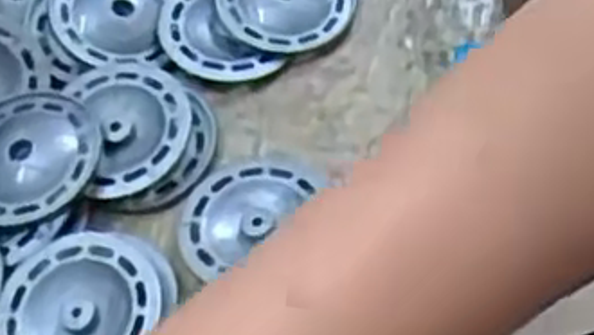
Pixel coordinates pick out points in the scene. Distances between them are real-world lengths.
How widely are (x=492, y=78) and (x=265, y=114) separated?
0.510 feet

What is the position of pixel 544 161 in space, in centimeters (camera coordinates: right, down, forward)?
(6.8, -0.2, 31.2)

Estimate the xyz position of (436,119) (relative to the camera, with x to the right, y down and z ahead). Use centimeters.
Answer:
(3.8, -1.3, 30.5)

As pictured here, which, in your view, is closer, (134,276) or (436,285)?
(436,285)

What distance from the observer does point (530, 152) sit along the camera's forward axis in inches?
12.23

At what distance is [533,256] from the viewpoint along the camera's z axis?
1.028ft

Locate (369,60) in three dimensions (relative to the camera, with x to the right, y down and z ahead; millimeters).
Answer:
(30, -44, 463)

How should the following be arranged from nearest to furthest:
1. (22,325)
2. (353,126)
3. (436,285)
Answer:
(436,285) → (22,325) → (353,126)

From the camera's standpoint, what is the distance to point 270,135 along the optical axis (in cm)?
44.5

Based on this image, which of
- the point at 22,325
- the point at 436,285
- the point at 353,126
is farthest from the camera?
the point at 353,126

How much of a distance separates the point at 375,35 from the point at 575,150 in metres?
0.173

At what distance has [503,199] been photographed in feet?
1.014

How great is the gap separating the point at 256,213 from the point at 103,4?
0.385ft

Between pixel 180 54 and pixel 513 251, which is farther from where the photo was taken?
pixel 180 54

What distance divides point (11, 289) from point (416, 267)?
0.575ft

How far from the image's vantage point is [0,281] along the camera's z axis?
0.412m

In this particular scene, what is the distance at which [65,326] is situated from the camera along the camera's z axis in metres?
0.398

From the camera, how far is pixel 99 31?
18.44 inches

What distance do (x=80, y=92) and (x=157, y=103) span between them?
0.030m

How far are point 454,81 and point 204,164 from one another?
0.503 ft

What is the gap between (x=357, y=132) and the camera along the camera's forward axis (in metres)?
0.443

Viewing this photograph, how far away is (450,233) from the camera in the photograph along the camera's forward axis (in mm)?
301
